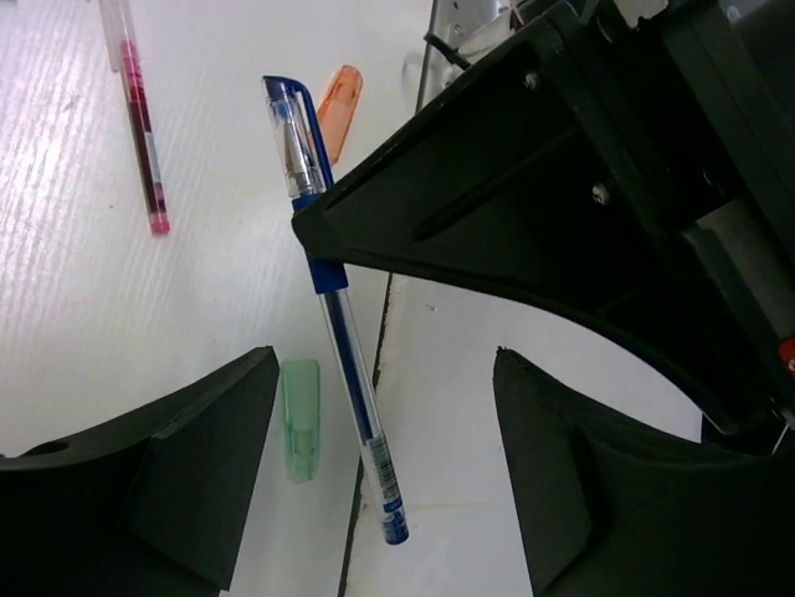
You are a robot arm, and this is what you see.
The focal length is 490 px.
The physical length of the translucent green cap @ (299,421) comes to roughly 9 centimeters.
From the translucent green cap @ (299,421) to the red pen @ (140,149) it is 20 centimeters.
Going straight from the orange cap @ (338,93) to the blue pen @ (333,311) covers 27 centimeters.
